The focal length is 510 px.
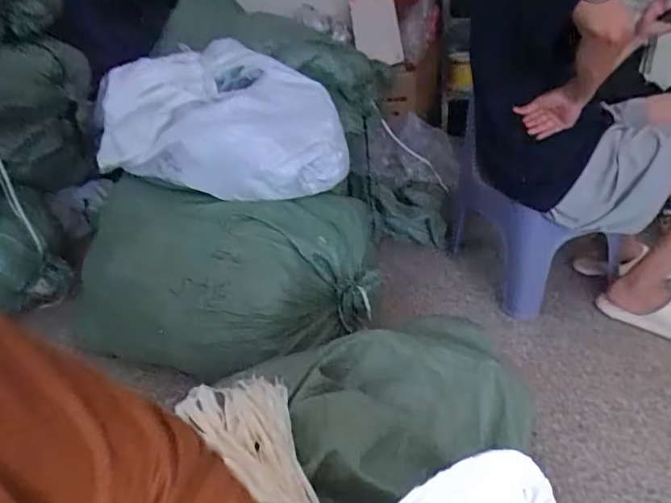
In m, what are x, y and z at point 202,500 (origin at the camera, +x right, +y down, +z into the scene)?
(-0.086, 0.161, 0.328)

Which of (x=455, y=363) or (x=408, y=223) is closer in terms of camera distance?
(x=455, y=363)

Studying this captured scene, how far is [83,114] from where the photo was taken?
176.2 cm

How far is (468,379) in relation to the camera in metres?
0.878

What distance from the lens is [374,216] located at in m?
1.652

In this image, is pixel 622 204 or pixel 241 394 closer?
pixel 241 394

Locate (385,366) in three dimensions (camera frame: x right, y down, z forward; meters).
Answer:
(0.088, 0.204, 0.901)

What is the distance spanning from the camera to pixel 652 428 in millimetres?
1018

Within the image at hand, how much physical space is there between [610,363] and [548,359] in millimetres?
134

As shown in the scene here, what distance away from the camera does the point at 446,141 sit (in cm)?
189.1

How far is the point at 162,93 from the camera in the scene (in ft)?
4.298

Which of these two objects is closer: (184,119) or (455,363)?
(455,363)

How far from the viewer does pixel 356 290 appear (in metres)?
1.166

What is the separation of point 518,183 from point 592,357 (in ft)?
1.545

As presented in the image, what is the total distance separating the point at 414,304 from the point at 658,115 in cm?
76.5

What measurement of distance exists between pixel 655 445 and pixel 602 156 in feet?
1.920

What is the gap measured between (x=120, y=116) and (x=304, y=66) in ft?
1.947

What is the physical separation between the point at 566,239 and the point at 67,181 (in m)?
1.639

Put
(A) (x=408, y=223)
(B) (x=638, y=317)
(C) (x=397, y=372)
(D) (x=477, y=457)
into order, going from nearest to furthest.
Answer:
(D) (x=477, y=457) → (C) (x=397, y=372) → (B) (x=638, y=317) → (A) (x=408, y=223)

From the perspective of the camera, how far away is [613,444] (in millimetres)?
1002

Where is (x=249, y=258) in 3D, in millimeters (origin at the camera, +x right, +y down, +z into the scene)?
(-193, 15, 1139)

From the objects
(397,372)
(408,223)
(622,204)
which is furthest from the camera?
(408,223)

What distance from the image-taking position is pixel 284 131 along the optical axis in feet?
4.097
